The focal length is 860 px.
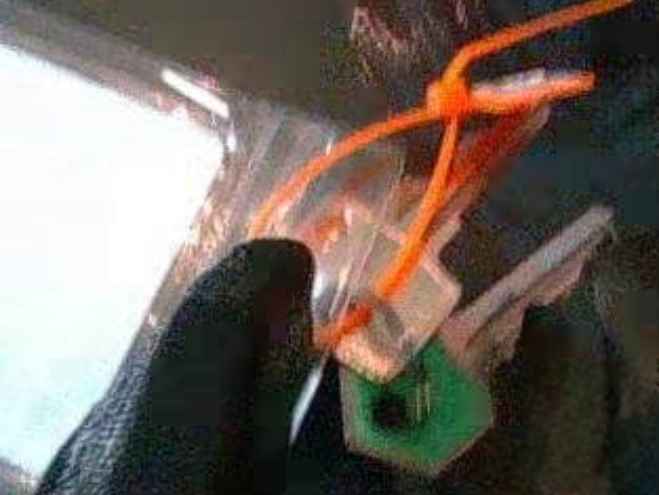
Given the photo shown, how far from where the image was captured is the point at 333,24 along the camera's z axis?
0.139 meters

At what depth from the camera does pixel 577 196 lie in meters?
0.132

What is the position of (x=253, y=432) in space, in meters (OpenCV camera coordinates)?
(-0.006, 0.015, 0.071)

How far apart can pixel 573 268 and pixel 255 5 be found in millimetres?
67

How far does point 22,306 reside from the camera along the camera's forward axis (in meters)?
0.118

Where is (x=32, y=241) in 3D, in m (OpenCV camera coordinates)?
(-0.041, -0.001, 0.121)

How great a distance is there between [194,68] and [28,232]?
0.117ft

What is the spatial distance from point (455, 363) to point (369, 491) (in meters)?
0.021

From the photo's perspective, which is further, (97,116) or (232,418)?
(97,116)

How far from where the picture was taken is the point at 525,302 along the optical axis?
4.91 inches

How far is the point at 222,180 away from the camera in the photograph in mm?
126

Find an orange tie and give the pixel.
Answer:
(451, 95)

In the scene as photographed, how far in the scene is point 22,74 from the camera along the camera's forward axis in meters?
0.130

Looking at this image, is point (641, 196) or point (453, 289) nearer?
point (453, 289)

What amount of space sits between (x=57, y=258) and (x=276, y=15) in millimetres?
52

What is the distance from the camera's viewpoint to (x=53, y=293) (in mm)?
119

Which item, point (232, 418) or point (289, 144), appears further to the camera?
point (289, 144)

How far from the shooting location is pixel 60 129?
0.127 metres
